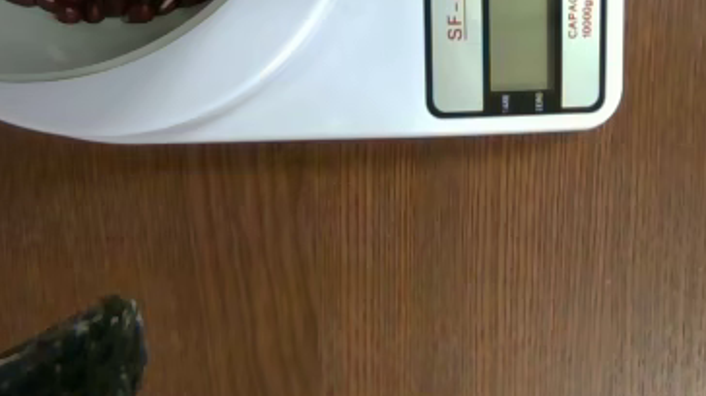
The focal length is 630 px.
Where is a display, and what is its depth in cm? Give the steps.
Location: (520, 65)
Opposite edges: (489, 2), (547, 2)
Size in the image = 547 - 489 = 58 px
Physical size: about 1.8 cm
Depth = focal length * physical size / size in the image = 630 * 1.8 / 58 = 19.6 cm
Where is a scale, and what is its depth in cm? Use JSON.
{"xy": [417, 22], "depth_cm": 18.5}
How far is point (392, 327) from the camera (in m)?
0.220
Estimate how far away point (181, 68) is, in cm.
16.6
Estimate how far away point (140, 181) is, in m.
0.210
